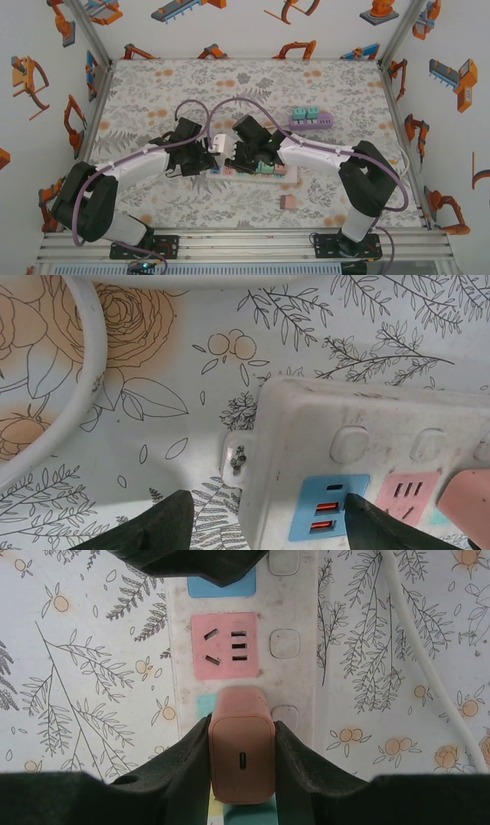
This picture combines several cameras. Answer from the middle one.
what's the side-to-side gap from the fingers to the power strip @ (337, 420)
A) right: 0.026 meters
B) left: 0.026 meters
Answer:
A
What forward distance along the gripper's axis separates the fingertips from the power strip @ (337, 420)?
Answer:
0.011 meters
